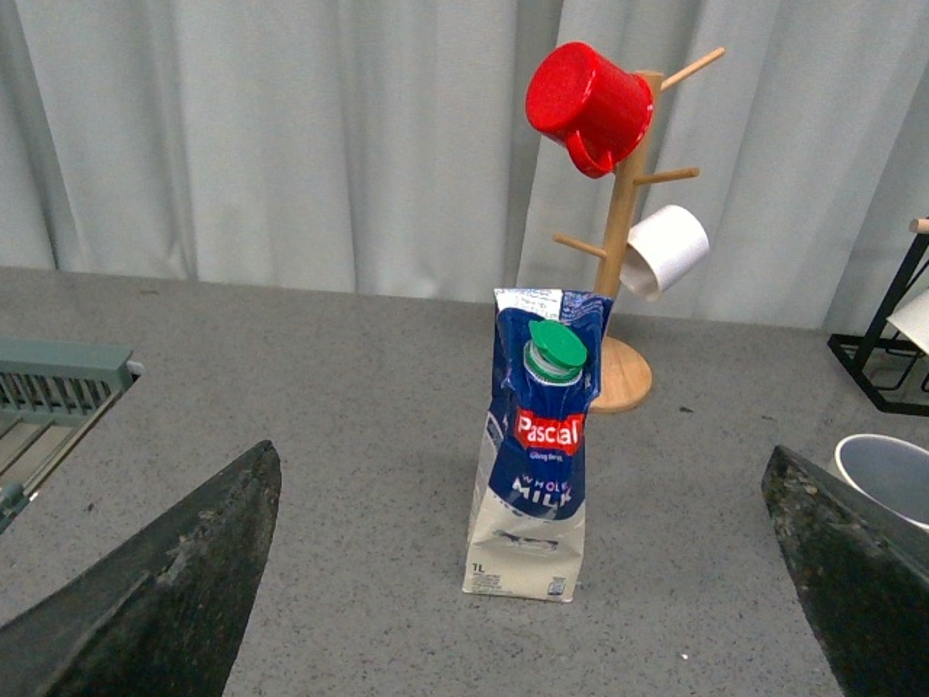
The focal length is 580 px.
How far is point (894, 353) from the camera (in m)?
0.67
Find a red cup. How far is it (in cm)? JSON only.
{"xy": [595, 108], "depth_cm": 40.6}
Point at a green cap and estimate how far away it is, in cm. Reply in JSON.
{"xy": [556, 355], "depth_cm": 28.6}
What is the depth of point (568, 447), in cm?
28.9
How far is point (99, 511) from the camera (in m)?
0.43
